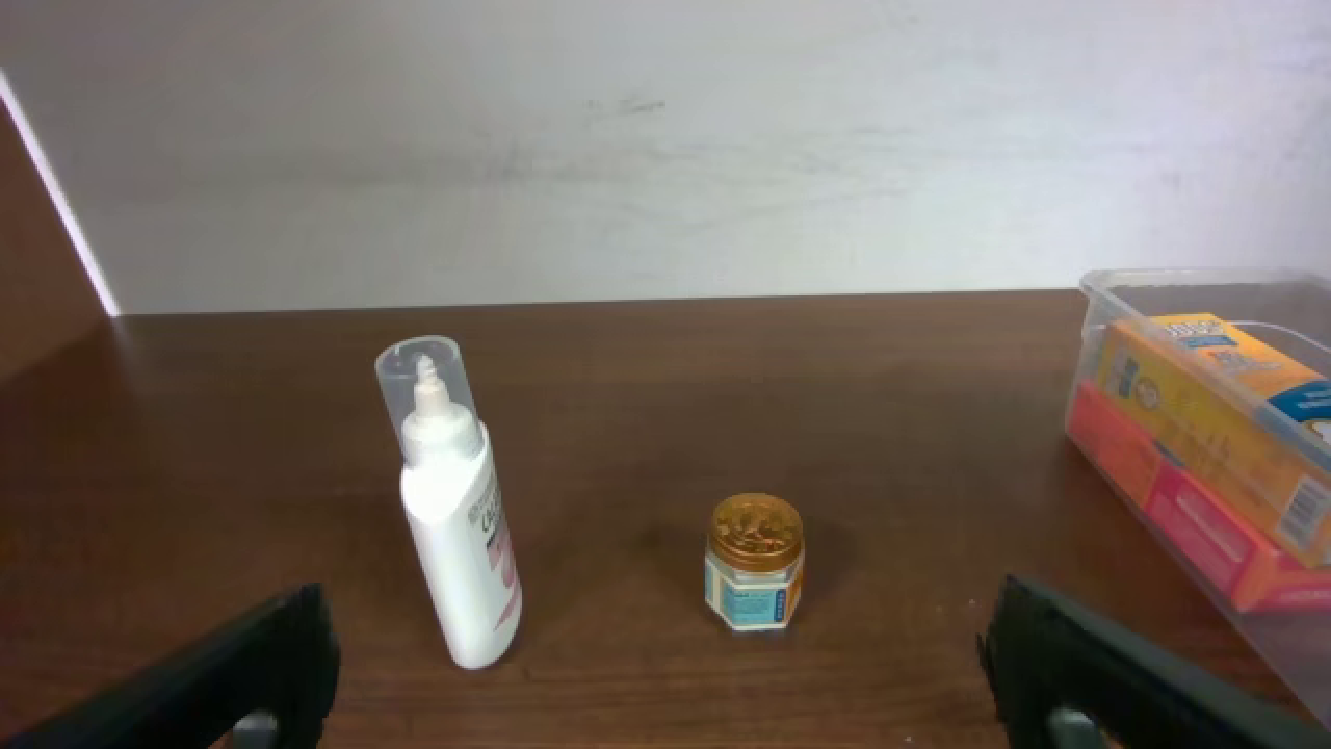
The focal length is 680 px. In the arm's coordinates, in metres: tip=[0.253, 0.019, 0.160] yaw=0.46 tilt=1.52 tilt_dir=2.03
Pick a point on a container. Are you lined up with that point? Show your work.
Container: pixel (1198, 404)
Going straight down, the gripper lands: below the image
Gap right in the image ≈ 0.246 m
Gap up in the image ≈ 0.199 m
Image right, in the arm's axes = (cos(yaw), sin(yaw)) = (cos(0.46), sin(0.46)) = (0.896, 0.444)
Image up, in the arm's axes = (-sin(yaw), cos(yaw)) = (-0.444, 0.896)
Move = gap right · image right + gap up · image up = 0.246 · (0.896, 0.444) + 0.199 · (-0.444, 0.896) = (0.132, 0.288) m
New position = tip + move = (0.253, 0.019) + (0.132, 0.288) = (0.385, 0.307) m
Distance to move = √(0.132² + 0.288²) = 0.317 m
Lined up (within 0.02 m)? 0.317 ≥ 0.02, so no
